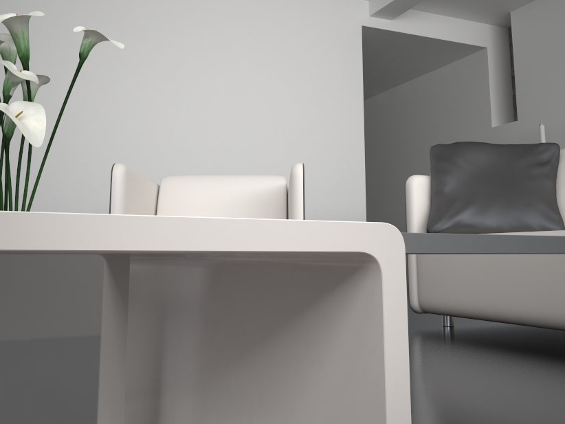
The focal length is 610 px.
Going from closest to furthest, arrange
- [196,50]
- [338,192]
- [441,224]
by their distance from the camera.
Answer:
[441,224], [196,50], [338,192]

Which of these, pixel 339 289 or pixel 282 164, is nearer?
pixel 339 289

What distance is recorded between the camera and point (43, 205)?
13.0ft

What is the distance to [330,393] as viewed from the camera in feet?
1.19

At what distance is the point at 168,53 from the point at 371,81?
10.2ft

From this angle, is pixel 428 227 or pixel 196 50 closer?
pixel 428 227

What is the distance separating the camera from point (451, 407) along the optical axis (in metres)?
1.25

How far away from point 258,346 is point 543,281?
1869mm

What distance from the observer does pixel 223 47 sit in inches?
180

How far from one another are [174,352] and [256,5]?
4462 millimetres

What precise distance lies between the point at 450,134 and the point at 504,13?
50.9 inches

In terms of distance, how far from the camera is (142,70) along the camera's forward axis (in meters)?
4.30

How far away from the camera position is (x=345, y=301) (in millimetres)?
350

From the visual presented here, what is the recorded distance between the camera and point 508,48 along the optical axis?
19.1 feet

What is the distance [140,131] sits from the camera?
168 inches

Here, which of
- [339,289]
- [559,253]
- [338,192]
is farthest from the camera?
[338,192]

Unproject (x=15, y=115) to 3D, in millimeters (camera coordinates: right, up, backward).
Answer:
(-531, 192, -1179)

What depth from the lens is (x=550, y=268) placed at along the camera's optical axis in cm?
206

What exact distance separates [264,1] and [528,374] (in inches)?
152

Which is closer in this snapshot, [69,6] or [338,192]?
[69,6]

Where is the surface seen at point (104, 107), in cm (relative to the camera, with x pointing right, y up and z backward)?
(-125, 73, -417)

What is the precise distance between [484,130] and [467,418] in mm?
4975

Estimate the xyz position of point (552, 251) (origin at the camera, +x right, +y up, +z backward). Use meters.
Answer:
(0.23, -0.03, -0.53)
